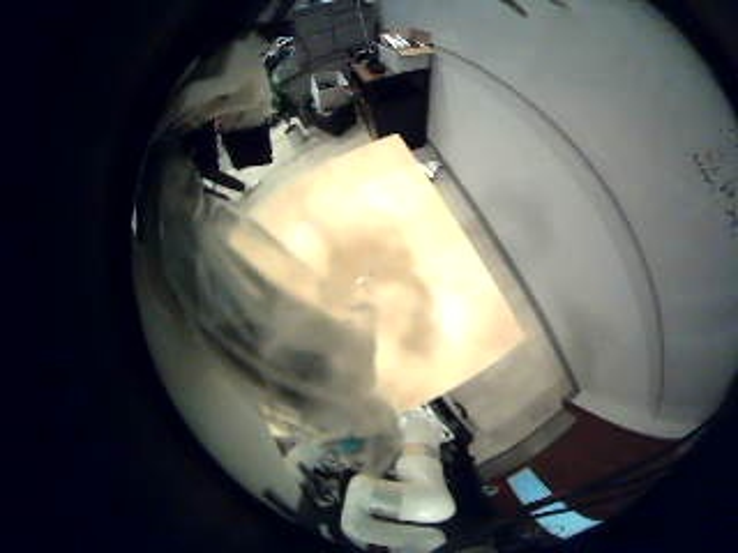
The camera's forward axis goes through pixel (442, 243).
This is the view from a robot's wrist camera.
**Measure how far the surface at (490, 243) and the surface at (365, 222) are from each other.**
0.966 metres

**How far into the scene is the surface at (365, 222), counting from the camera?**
0.442 metres

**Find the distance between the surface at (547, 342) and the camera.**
1.050 metres

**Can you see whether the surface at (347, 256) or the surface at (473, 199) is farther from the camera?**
The surface at (473, 199)

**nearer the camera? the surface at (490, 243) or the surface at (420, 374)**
The surface at (420, 374)

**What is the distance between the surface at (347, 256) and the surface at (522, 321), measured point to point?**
1.169 metres

